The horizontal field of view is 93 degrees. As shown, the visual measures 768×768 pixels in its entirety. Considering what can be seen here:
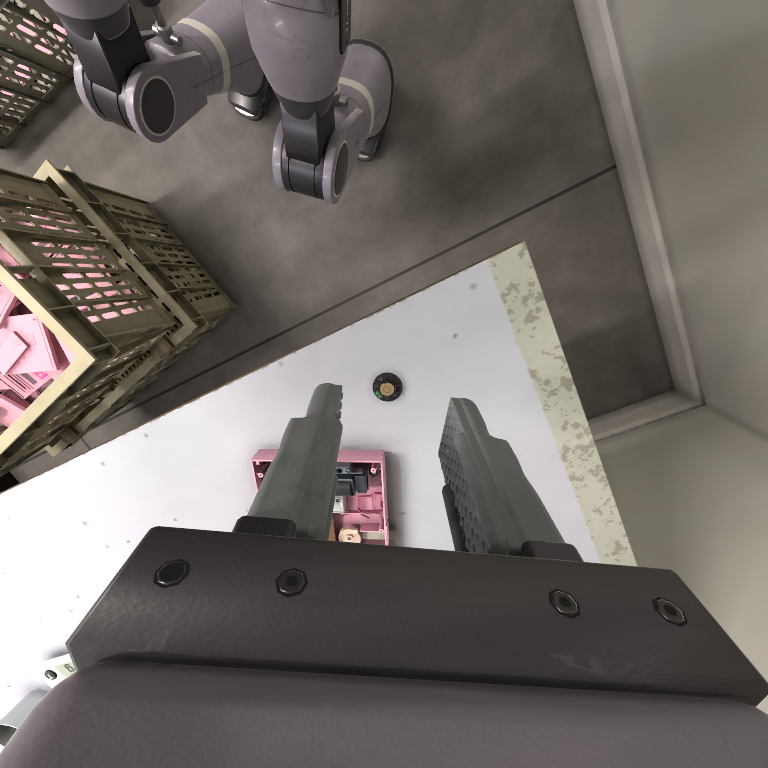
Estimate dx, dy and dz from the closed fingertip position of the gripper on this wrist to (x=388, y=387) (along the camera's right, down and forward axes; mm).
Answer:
(1, -12, 189)

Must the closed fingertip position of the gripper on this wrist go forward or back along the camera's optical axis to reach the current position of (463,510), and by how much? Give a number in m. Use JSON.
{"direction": "back", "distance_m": 0.040}

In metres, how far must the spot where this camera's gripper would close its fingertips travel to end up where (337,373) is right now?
0.205

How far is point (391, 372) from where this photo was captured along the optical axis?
1.133ft

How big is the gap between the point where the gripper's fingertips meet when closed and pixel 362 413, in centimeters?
21.2

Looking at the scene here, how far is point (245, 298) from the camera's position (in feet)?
3.606

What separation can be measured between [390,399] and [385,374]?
1.00 inches

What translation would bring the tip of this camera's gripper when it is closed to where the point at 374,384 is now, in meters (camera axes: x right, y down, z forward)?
(-0.013, -0.015, 0.195)

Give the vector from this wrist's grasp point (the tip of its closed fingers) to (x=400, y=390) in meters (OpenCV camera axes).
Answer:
(0.012, -0.009, 0.195)

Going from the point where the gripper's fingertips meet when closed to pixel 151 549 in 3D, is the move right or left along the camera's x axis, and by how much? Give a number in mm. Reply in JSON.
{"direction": "left", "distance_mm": 40}

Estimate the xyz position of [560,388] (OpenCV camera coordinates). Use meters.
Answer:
(0.163, 0.004, 0.335)

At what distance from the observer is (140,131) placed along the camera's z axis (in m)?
0.600

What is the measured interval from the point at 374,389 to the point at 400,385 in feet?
0.083

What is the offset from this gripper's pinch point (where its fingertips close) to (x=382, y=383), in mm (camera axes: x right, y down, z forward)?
(-5, -16, 192)

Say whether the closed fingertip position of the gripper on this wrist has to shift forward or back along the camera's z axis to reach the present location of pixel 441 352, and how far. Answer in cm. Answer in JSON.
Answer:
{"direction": "forward", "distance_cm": 18.2}

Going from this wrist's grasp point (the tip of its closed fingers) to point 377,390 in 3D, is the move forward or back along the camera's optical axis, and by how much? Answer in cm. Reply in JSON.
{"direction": "forward", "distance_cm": 19.6}

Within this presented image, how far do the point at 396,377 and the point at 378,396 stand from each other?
0.085 feet

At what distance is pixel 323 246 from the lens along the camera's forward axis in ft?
3.372

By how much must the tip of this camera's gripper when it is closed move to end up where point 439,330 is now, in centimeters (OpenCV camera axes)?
(4.6, -6.3, 17.5)

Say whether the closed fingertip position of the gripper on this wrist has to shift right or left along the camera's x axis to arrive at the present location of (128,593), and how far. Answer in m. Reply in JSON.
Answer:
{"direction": "left", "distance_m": 0.039}
